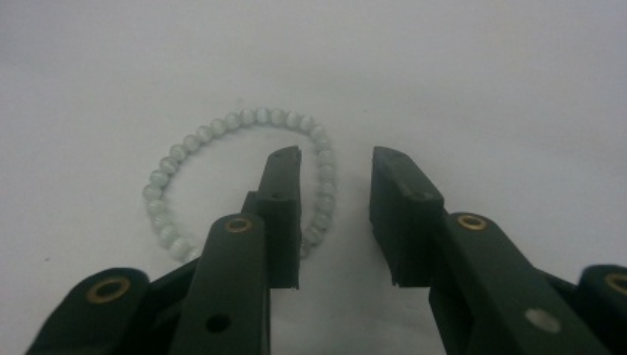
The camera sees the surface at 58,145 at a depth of 5 in.
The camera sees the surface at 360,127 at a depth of 5 in.
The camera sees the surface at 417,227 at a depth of 3 in.
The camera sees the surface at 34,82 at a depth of 5 in.
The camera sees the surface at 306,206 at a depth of 4 in.
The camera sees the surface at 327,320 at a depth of 4 in.
